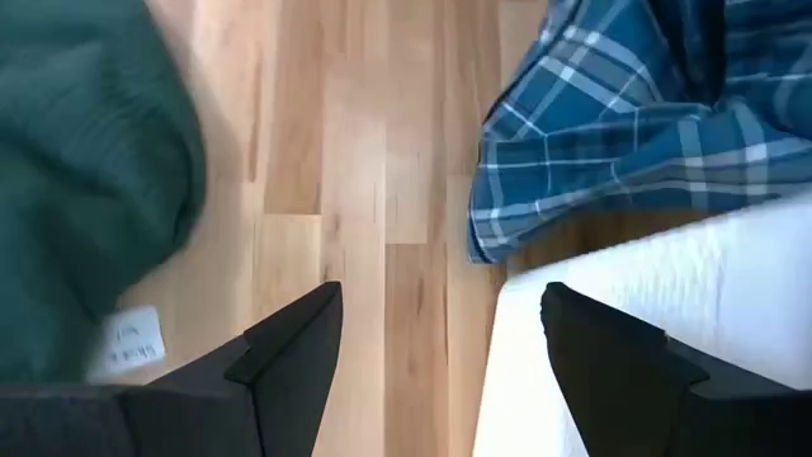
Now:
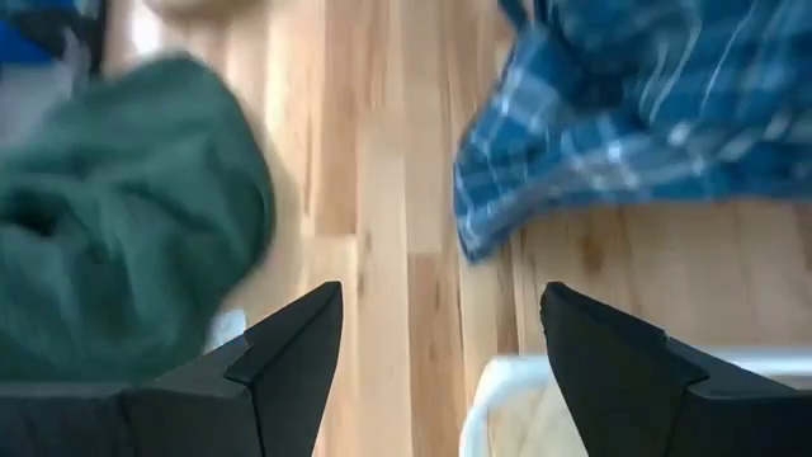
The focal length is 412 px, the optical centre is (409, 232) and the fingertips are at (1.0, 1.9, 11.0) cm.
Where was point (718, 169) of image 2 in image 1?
out of view
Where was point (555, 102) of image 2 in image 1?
[645, 79]
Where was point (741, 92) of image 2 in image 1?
out of view
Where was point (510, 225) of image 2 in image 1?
[545, 224]
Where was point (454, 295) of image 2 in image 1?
[441, 295]
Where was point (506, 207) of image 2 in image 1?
[561, 204]
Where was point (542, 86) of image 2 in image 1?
[626, 57]
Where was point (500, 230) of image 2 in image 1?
[531, 230]
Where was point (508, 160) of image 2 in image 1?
[574, 145]
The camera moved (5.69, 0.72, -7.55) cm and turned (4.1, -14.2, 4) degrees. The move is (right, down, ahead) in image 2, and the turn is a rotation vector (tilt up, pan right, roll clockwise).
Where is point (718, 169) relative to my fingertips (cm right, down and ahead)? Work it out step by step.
In image 1: out of view, so can't triangulate
Estimated depth ≈ 18.7 cm
Right of the camera ≈ 14.2 cm
Down from the camera ≈ -2.9 cm
From the fingertips = (right, down, depth) - fingertips = (14.2, -2.9, 18.7) - (1.0, 1.9, 11.0) = (13.2, -4.8, 7.7) cm
Between the fingers? no
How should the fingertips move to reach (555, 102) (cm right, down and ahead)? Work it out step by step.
In image 1: (645, 79)
Lens distortion: small
Without the rotation = (645, 79) rotated by (-4.1, 14.2, -4) degrees = (783, 63)
Parallax in x = 783 - 555 = 228 px
Pixels from centre = 783 - 409 = 374 px
Depth = (focal length · move right - pixels from centre · move ahead) / parallax = (412 · 5.69 - 374 · (-7.55)) / 228 = (2344.28 - (-2823.7)) / 228 = 5167.98 / 228 = 22.7 cm
Right of the camera = (x - centre x) · depth / focal length = (555 - 409) · 22.7 / 412 = 8.0 cm
Down from the camera = (y - centre y) · depth / focal length = (102 - 232) · 22.7 / 412 = -7.2 cm
From the fingertips = (right, down, depth) - fingertips = (8.0, -7.2, 22.7) - (1.0, 1.9, 11.0) = (7.0, -9.1, 11.7) cm
Between the fingers? no
